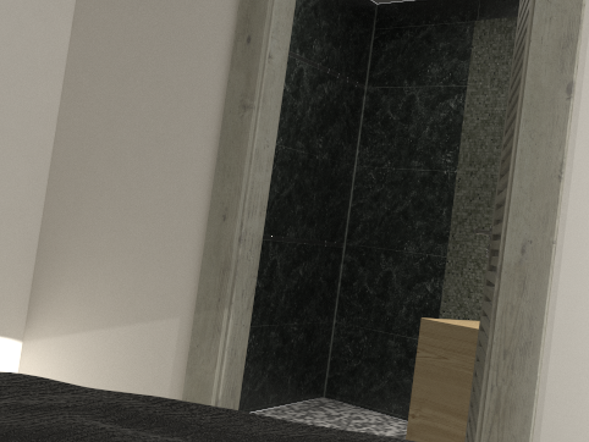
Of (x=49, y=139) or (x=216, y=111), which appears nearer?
(x=216, y=111)

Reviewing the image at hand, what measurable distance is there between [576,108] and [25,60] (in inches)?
94.1

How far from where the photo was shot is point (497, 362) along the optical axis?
3.56m

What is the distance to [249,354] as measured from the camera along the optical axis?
6.65m

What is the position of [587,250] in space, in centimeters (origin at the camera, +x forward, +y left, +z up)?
(342, -95, -10)

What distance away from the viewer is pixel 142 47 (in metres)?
4.69

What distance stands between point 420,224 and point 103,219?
2.78m

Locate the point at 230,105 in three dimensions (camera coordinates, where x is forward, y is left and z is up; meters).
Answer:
(4.36, 0.24, 0.46)

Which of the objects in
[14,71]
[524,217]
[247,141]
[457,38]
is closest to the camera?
[524,217]

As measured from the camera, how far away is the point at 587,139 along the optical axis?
345cm

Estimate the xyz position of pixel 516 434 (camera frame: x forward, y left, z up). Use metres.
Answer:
(3.50, -0.72, -0.71)

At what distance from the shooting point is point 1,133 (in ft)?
15.4

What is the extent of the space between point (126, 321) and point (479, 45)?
10.5 feet

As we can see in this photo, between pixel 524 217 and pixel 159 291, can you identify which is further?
pixel 159 291

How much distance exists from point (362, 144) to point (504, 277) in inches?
161

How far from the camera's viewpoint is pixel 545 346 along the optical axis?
347 cm

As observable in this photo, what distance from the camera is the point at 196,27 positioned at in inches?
178

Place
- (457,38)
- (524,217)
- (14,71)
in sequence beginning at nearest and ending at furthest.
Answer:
(524,217) < (14,71) < (457,38)

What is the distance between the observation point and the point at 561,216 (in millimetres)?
3473

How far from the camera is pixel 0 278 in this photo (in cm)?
478

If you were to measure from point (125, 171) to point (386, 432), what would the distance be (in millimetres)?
2598

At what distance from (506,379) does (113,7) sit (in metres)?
2.41

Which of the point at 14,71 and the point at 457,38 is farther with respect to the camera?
the point at 457,38
